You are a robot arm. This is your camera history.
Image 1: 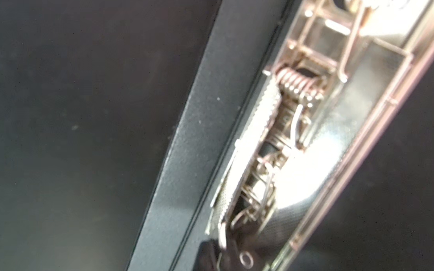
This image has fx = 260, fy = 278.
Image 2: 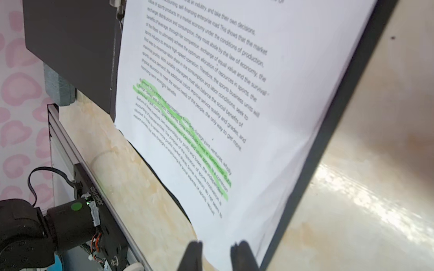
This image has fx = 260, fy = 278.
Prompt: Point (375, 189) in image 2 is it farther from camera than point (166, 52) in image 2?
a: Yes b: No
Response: b

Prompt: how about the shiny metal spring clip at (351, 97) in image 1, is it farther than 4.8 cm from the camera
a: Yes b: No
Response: a

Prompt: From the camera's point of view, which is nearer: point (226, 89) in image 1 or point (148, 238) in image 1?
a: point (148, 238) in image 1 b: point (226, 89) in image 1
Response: b

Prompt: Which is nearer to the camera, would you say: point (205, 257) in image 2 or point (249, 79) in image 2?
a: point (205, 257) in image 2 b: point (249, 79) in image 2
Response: b

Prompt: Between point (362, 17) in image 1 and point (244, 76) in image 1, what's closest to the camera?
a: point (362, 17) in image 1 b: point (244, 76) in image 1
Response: a

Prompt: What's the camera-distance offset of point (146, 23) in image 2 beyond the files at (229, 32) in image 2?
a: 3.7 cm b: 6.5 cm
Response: b

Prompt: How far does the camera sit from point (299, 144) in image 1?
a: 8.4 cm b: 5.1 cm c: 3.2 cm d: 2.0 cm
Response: a

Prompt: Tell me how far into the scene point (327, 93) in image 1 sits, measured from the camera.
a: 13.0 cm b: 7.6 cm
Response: b

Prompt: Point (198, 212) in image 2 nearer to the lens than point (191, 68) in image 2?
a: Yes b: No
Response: b

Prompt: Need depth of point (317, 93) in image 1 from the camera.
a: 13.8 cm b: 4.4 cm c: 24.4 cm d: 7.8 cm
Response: d

